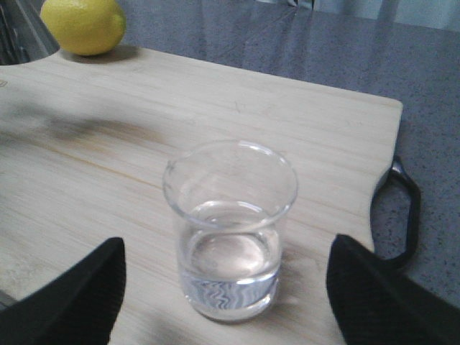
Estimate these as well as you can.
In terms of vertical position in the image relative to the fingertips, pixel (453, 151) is further up.
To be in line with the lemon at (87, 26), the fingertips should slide 13 cm left.
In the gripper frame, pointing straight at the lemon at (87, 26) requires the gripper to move up.
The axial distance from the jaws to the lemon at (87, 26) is 26 cm.
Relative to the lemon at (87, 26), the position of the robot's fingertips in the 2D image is lower.
